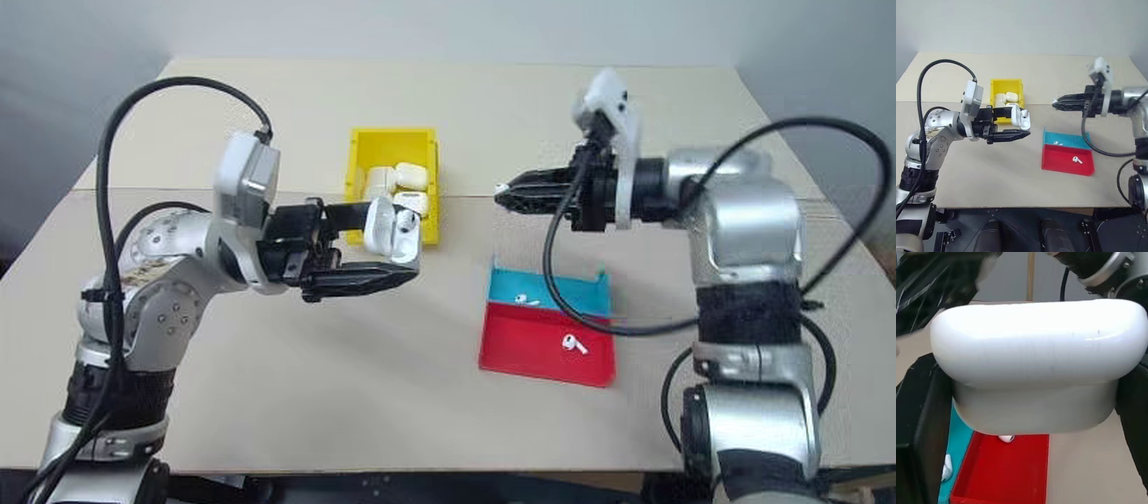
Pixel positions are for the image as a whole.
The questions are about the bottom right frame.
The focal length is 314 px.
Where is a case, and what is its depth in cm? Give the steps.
Location: (1039, 355)
Endpoints: (944, 372), (1138, 363)
Span in the image = sqrt((1138 - 944)^2 + (372 - 363)^2) = 194 px
Physical span: about 4.8 cm
Depth = focal length * physical span / span in the image = 314 * 4.8 / 194 = 7.8 cm
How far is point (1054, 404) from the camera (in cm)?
8.8
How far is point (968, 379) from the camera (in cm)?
7.6
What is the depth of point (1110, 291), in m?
0.31
